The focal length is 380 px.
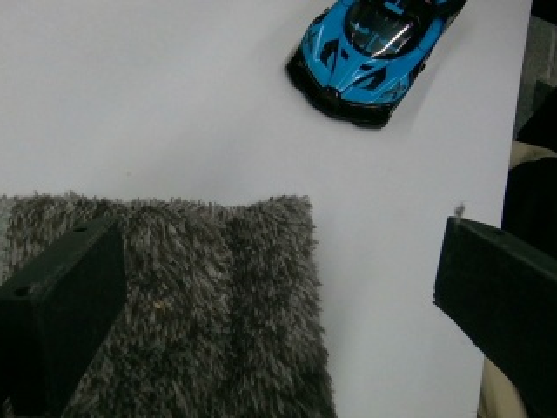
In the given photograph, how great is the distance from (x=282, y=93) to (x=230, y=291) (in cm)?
12.6

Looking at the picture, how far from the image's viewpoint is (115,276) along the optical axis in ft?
0.274

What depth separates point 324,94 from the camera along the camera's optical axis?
0.210m

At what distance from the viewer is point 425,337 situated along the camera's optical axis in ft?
0.573

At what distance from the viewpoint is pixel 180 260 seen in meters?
0.132

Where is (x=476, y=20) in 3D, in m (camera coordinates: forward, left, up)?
(0.294, -0.147, 0.141)

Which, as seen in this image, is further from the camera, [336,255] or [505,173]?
[505,173]

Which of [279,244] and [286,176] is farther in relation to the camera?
[286,176]

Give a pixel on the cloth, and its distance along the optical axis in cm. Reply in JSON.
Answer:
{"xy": [227, 305], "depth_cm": 14.0}

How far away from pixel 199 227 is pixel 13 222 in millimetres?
64

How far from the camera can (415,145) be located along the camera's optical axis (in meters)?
0.224

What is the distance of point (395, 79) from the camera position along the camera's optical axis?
0.698 feet

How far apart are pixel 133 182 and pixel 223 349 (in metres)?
0.092

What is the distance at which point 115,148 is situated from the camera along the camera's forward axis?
17.9 centimetres

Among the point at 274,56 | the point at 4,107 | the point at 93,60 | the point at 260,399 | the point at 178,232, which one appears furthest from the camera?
the point at 274,56

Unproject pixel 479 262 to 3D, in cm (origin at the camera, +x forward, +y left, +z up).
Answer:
(8.8, -4.4, -1.2)

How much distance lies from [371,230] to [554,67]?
1.753 metres

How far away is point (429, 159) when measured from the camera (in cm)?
22.2
